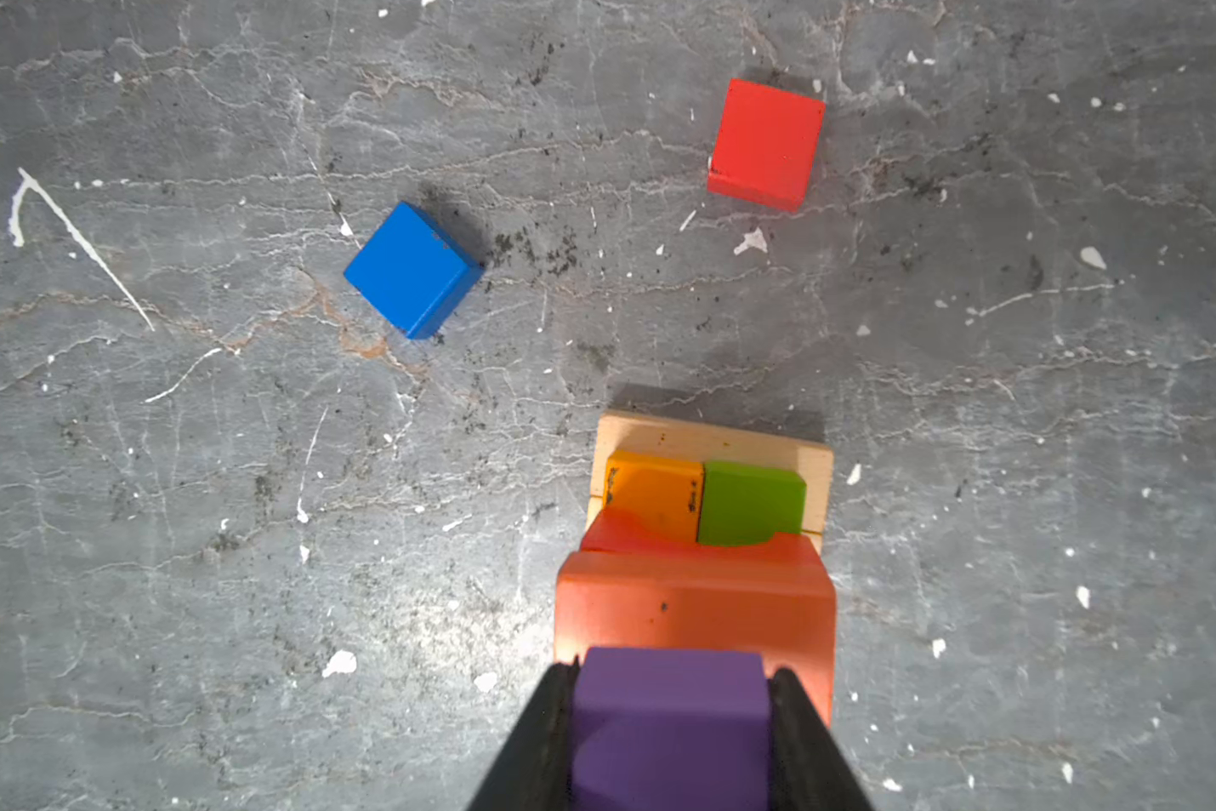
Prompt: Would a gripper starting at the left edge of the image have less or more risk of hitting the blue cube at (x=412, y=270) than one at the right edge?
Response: More

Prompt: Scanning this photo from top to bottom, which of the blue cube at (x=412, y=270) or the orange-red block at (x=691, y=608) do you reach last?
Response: The orange-red block

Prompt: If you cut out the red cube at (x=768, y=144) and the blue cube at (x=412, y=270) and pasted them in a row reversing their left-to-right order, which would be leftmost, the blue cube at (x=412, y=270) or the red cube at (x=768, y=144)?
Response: The red cube

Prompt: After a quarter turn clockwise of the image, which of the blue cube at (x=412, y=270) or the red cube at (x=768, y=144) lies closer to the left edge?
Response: The blue cube

